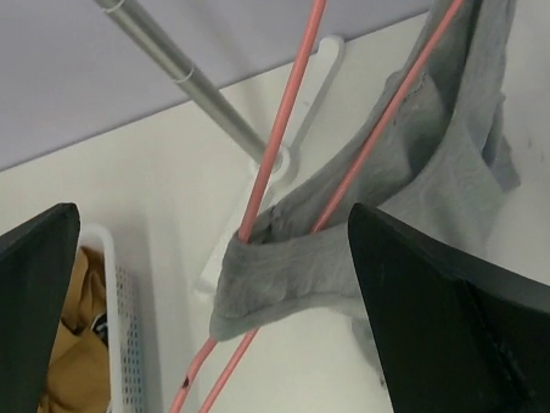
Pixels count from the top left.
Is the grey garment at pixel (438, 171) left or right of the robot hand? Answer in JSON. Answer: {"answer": "right"}
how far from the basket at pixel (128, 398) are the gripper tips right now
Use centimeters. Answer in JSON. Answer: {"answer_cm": 44.9}
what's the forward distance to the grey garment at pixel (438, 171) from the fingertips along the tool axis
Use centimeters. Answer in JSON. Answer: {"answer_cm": 9.8}
